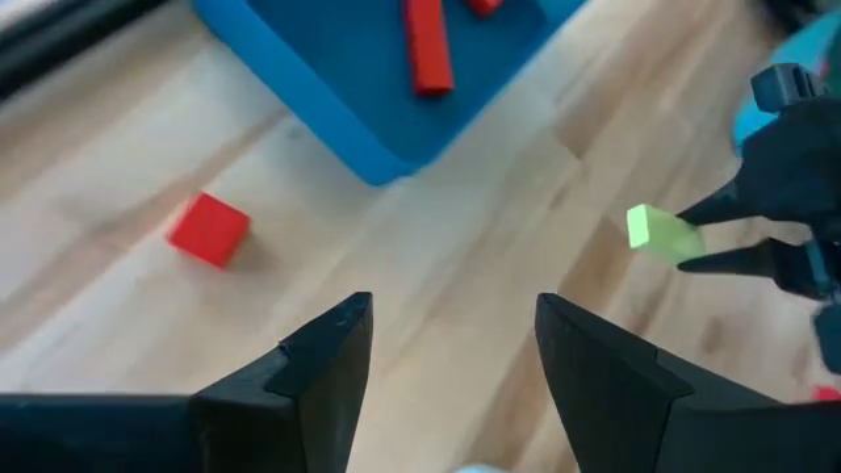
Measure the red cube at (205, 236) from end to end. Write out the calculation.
Physical span ≈ 3.2 cm
Edge pixels: (194, 257), (225, 203)
Span in pixels = √((225 − 194)² + (257 − 203)²) = 62 px
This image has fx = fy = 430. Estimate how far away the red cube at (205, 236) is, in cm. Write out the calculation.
Distance from the camera = focal length × physical span ÷ span in pixels = 430 × 3.2 ÷ 62 = 22.2 cm
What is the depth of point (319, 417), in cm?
6.6
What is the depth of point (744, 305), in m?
0.393
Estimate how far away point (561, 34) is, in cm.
37.1
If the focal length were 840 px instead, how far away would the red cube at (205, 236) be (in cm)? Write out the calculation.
Distance from the camera = focal length × physical span ÷ span in pixels = 840 × 3.2 ÷ 62 = 43.4 cm
